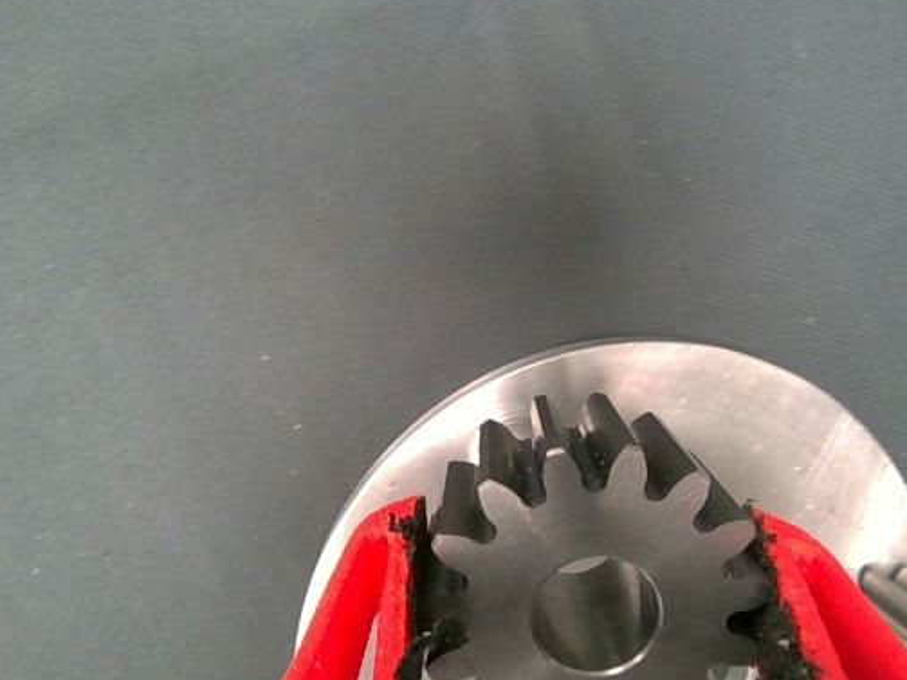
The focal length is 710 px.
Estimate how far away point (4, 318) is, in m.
0.130
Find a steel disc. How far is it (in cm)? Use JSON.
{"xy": [774, 415], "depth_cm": 15.0}
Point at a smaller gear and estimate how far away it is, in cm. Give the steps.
Location: (595, 615)
Endpoints: (449, 578), (764, 581)
Size in the image = √((764 - 449)² + (581 - 578)²) = 315 px
True size ≈ 3.8 cm
Distance = focal length · true size / size in the image = 710 · 3.8 / 315 = 8.6 cm
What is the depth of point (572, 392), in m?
0.142
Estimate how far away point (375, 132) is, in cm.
13.4
